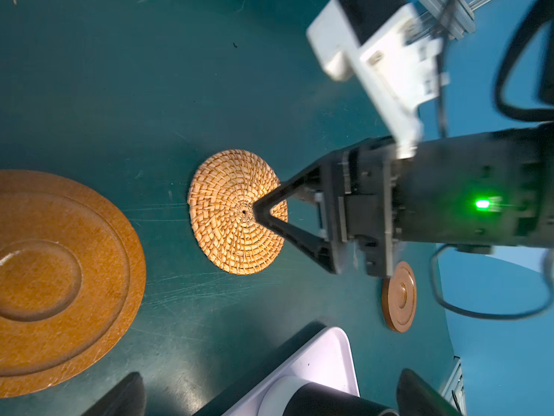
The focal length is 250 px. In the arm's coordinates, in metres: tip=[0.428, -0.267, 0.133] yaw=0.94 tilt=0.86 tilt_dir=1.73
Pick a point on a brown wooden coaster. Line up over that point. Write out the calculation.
Brown wooden coaster: pixel (20, 280)
Going straight down, the gripper lands at: (164, 325)
Offset right in the picture: about -0.077 m
Offset up in the picture: about 0.034 m
Picture right, in the arm's axes = (cos(yaw), sin(yaw)) = (cos(0.94), sin(0.94)) = (0.590, 0.808)
Picture up, in the arm's axes = (-sin(yaw), cos(yaw)) = (-0.808, 0.590)
Move = offset right * picture right + offset up * picture up = -0.077 * (0.590, 0.808) + 0.034 * (-0.808, 0.590) = (-0.073, -0.042) m
Goal = tip + move = (0.428, -0.267) + (-0.073, -0.042) = (0.355, -0.309) m
Distance to move = sqrt((-0.073)^2 + (-0.042)^2) = 0.084 m
Lined up already (within 0.02 m)? 0.084 >= 0.02, so no
